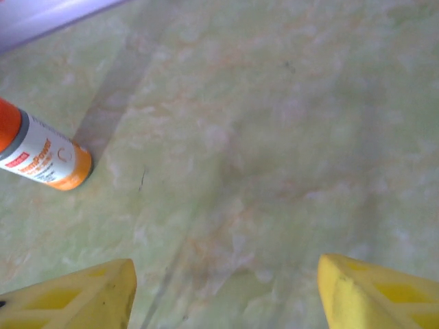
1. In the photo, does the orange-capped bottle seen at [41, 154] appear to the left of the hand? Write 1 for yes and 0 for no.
1
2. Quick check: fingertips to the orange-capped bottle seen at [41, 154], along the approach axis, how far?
roughly 5.8 in
